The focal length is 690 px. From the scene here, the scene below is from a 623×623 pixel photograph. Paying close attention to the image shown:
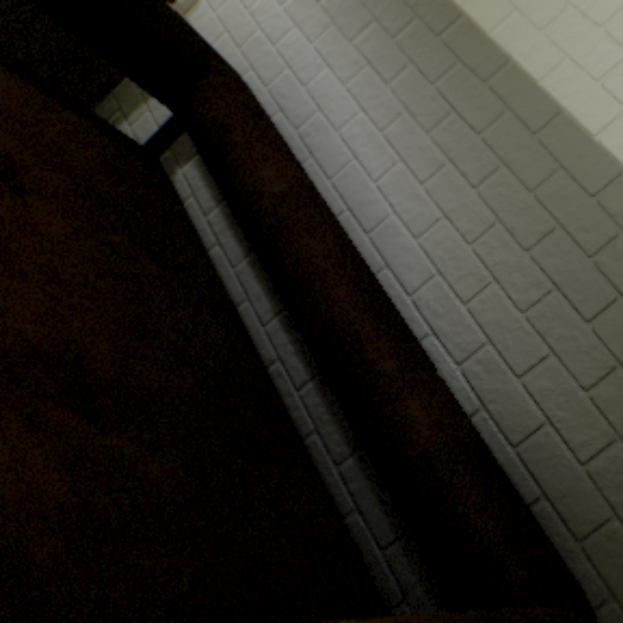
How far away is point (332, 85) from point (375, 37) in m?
0.19

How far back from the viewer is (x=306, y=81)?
2.31m

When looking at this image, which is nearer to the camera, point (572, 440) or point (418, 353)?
point (572, 440)

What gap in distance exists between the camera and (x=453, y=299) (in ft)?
5.60

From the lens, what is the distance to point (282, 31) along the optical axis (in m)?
2.46

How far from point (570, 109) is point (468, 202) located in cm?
34

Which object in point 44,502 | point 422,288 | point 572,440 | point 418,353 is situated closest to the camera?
point 44,502

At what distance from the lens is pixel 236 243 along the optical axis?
2.23 metres

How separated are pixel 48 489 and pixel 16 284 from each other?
47 centimetres

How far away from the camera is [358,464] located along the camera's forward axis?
1.70 m

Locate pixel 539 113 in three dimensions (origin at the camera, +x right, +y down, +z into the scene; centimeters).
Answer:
(59, -51, 175)

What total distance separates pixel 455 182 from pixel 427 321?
39 cm

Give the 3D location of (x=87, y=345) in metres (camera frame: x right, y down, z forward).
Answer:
(-0.41, 0.07, 1.44)

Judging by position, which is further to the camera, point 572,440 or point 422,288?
point 422,288

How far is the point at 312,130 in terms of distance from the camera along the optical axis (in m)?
2.21

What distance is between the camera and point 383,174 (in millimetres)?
1982

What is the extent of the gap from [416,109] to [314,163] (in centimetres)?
35

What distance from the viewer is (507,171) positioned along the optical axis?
5.72 feet

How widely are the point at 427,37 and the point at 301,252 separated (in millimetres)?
771

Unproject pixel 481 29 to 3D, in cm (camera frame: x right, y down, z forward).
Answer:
(49, -79, 196)

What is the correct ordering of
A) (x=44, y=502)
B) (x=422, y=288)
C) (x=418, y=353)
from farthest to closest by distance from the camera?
(x=422, y=288) → (x=418, y=353) → (x=44, y=502)

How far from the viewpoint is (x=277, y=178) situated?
79.8 inches
